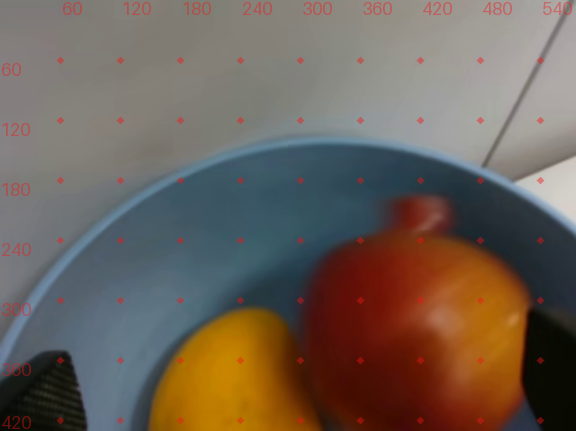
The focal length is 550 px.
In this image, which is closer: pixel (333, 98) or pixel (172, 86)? Pixel (172, 86) is the nearer one.
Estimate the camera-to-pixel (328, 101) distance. Somewhere near 24.9 centimeters.
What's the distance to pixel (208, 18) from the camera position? It's about 19.6 centimeters away.
